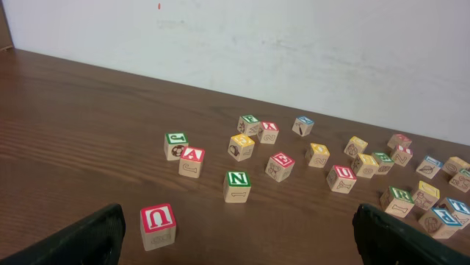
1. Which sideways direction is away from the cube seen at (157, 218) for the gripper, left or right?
Right.
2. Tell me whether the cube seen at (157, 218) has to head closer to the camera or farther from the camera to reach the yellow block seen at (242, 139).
Farther.
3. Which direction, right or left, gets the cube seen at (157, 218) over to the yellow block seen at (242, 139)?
Right.
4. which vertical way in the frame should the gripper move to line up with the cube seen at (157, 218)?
Down.
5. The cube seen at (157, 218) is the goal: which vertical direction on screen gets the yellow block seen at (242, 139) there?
Down.
